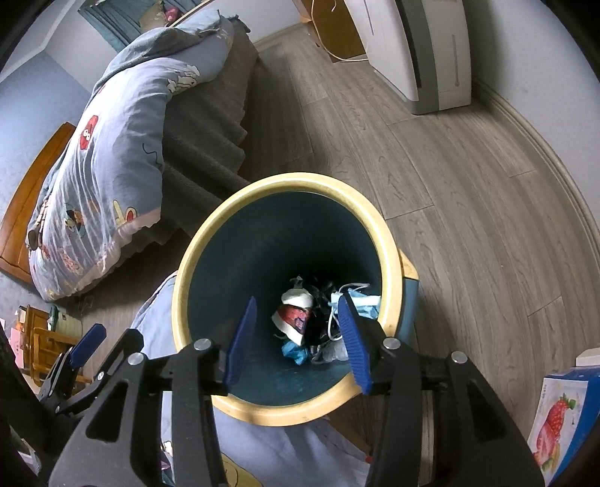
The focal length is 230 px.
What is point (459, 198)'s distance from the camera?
40.3 cm

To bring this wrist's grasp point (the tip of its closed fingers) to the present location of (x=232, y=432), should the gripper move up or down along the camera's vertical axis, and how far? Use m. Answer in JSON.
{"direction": "down", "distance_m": 0.164}

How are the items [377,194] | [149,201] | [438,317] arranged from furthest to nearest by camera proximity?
1. [377,194]
2. [438,317]
3. [149,201]

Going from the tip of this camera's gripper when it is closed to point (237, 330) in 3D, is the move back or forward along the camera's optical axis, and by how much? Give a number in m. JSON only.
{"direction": "back", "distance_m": 0.041}

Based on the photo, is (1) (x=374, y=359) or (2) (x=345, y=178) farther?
(2) (x=345, y=178)

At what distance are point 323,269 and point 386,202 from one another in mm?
224

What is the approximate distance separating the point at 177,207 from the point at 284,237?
24.6 cm

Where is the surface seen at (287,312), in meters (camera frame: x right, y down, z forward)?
(-0.015, 0.109, 0.365)

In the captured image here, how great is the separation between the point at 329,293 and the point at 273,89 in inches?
42.50

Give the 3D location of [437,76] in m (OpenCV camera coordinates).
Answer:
(0.382, -0.459, 0.409)

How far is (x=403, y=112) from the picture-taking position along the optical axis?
564mm

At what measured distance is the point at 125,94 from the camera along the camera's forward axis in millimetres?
223

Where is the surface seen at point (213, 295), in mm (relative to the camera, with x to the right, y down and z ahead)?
(-113, 68, 296)

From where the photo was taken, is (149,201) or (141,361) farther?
(149,201)

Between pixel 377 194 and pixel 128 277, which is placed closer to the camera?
pixel 377 194

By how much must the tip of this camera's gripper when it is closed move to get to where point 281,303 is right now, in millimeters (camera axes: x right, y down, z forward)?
(-29, 65, 269)

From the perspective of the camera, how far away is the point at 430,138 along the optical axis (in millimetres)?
491

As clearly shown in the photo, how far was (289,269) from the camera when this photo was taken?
1.268 feet

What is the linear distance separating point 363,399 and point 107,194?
0.54m

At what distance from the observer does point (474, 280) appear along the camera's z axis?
33.3cm

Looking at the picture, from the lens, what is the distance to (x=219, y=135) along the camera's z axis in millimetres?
482

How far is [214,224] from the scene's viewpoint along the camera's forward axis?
28.0 centimetres

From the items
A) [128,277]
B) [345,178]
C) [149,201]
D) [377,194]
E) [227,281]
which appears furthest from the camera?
[128,277]

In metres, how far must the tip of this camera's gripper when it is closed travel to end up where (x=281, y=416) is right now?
0.10

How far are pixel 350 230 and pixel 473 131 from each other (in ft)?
1.81

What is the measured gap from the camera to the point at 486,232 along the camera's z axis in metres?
0.35

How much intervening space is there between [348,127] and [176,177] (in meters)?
0.52
